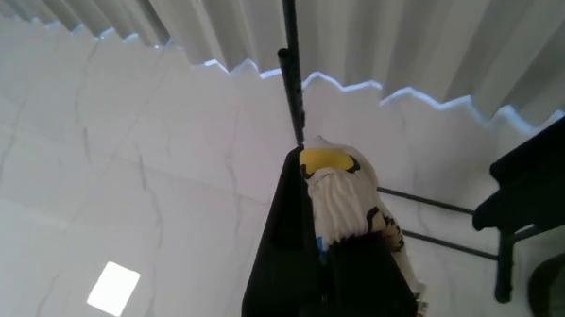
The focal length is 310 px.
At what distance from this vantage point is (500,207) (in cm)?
81.7

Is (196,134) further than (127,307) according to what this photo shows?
Yes

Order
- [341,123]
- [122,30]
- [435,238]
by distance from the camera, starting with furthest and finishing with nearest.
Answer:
[122,30], [341,123], [435,238]

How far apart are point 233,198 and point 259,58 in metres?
0.65

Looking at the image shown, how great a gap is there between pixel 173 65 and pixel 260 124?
59.2 cm

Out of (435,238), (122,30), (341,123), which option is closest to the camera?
(435,238)

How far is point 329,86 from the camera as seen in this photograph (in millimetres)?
1431

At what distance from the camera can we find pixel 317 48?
1.34 meters

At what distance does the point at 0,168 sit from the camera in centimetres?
145.2

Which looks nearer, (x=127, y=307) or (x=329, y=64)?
(x=127, y=307)

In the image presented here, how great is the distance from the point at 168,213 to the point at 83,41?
118.1 centimetres

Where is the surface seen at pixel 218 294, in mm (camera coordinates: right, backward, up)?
(-233, -1121, -501)

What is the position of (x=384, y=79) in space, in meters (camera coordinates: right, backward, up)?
(0.428, -1.299, 0.332)

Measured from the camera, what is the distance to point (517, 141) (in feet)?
3.97

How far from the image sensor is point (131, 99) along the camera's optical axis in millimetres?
1531

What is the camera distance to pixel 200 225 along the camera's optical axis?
124.3 centimetres

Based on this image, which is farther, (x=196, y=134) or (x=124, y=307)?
(x=196, y=134)

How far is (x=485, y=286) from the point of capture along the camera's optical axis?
1.04m

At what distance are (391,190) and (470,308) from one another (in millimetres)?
474

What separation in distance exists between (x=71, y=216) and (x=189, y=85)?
78.6 centimetres

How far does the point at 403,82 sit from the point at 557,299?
89.0 centimetres

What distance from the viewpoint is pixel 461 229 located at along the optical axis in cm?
112.3

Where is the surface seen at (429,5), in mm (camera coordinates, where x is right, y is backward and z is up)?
(470, -981, 491)
